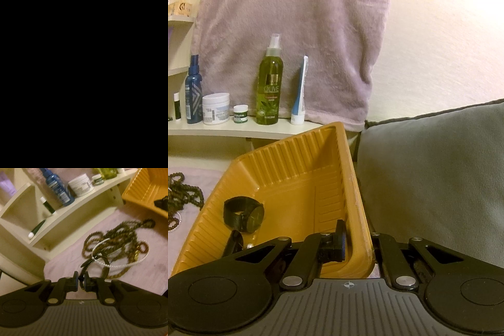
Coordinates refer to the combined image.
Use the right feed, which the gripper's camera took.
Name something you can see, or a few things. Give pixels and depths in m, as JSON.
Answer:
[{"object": "olive-green bottle", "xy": [270, 87], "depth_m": 0.325}, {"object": "black watch", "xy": [245, 214], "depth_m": 0.222}, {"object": "grey cushion", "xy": [452, 181], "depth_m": 0.182}, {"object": "yellow tray", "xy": [287, 165], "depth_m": 0.327}]

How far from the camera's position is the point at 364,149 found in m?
0.370

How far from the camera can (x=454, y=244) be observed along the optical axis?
16.3 cm

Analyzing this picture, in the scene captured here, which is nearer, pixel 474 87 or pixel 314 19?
pixel 314 19

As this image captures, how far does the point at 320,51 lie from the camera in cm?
33.1

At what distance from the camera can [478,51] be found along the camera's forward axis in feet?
1.188

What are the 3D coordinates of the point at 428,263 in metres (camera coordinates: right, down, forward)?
(0.035, 0.036, 0.060)

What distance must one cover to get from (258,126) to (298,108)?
8.5 centimetres

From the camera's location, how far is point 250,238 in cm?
22.6

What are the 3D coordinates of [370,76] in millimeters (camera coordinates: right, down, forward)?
(70, -194, 370)

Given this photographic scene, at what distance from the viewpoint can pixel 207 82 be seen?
32.7cm

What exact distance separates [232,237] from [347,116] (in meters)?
0.322

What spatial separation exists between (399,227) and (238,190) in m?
0.256

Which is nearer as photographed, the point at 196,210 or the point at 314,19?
the point at 196,210

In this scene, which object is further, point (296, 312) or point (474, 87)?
point (474, 87)

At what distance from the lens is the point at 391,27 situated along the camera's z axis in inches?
13.55

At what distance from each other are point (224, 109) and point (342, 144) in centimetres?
28.5

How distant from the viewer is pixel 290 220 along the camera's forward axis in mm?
215
